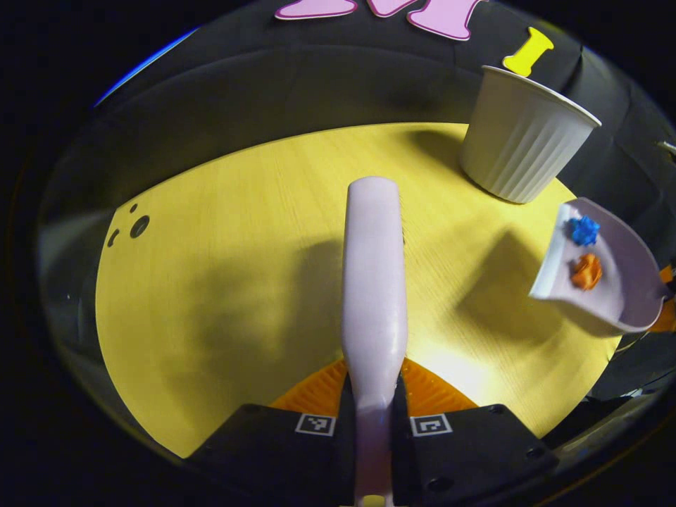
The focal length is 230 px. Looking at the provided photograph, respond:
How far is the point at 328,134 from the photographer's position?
35.2cm

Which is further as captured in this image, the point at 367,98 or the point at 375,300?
the point at 367,98

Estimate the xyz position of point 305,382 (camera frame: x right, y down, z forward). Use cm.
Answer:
(-1.9, 7.3, 9.5)

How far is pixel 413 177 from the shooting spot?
0.929ft

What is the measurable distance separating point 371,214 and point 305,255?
0.387 ft

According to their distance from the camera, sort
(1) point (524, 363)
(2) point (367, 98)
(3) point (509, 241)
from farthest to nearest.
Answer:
1. (2) point (367, 98)
2. (3) point (509, 241)
3. (1) point (524, 363)

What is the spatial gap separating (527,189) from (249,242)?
379 millimetres

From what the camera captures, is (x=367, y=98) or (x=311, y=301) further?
(x=367, y=98)

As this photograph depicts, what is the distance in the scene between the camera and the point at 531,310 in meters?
0.172

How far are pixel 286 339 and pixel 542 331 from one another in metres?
0.268

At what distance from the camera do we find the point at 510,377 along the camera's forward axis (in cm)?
13.8

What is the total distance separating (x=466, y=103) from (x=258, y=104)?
0.426 metres

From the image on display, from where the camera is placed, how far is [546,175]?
194mm

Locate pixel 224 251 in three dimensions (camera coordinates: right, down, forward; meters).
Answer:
(-0.128, -0.003, 0.230)

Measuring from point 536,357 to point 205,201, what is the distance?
0.471 meters

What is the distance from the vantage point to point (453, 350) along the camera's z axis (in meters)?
0.164

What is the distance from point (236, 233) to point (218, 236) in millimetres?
27

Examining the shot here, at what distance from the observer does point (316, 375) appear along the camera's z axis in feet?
0.339

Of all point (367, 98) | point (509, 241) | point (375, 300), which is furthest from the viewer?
point (367, 98)

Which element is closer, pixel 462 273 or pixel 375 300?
pixel 375 300

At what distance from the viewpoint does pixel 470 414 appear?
5.1 centimetres

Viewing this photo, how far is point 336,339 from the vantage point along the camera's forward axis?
18.0cm

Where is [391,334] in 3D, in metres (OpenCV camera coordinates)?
(0.022, 0.040, 0.090)
